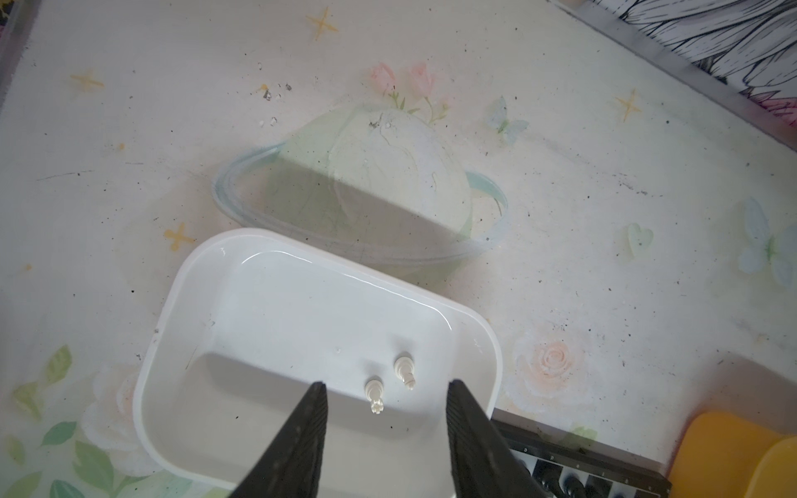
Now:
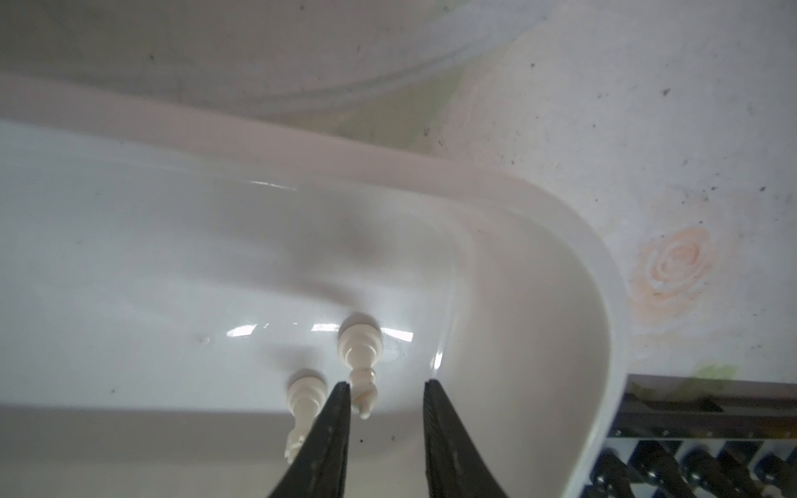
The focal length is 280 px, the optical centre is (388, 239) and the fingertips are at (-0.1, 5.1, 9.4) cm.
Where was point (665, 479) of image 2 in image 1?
[550, 487]
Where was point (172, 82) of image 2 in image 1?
[361, 248]
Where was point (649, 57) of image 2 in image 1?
[532, 267]
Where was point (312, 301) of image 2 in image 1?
[386, 343]
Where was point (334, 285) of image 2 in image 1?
[398, 337]
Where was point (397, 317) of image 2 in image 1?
[423, 356]
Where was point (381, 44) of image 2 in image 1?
[433, 248]
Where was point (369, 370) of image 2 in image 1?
[410, 375]
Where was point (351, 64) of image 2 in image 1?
[422, 252]
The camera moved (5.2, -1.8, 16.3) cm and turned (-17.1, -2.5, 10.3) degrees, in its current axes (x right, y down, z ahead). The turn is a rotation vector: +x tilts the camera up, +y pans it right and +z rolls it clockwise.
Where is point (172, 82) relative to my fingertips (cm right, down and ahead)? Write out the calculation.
In image 1: (361, 248)
Lens distortion: small
Corrected for the turn = (361, 248) rotated by (17.1, 2.5, -10.3) degrees = (367, 167)
Shift in x = 367 - 172 = 195 px
Pixels from centre = 367 - 388 = -21 px
Depth = (focal length * move right - pixels from centre * move ahead) / shift = (280 * 5.2 - (-21) * 16.3) / 195 = (1456 - (-342.3)) / 195 = 1798.3 / 195 = 9.2 cm
Right of the camera: about -7.1 cm
Down from the camera: about -4.8 cm
From the fingertips = (right, down, depth) - fingertips = (-7.1, -4.8, 9.2) - (-0.1, 5.1, 9.4) = (-7.0, -9.9, -0.2) cm
If I closed now, would that point be between the fingertips? no
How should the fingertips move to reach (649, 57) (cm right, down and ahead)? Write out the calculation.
In image 1: (532, 267)
Lens distortion: small
Corrected for the turn = (532, 267) rotated by (17.1, 2.5, -10.3) degrees = (547, 154)
Shift in x = 547 - 649 = -102 px
Pixels from centre = 547 - 388 = 159 px
Depth = (focal length * move right - pixels from centre * move ahead) / shift = (280 * 5.2 - 159 * 16.3) / (-102) = (1456 - 2591.7) / (-102) = -1135.7 / (-102) = 11.1 cm
Right of the camera: about 10.4 cm
Down from the camera: about -6.7 cm
From the fingertips = (right, down, depth) - fingertips = (10.4, -6.7, 11.1) - (-0.1, 5.1, 9.4) = (10.5, -11.8, 1.7) cm
If I closed now, would that point be between the fingertips? no
